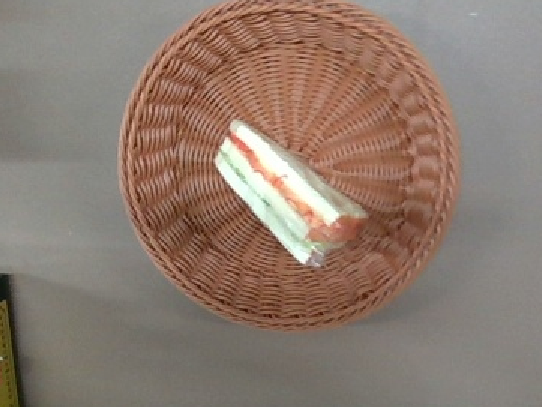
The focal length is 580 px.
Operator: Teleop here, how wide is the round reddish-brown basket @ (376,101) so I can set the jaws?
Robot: 29.0cm
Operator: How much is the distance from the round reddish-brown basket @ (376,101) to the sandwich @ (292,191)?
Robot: 13.1cm
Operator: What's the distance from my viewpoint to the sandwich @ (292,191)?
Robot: 45.9cm
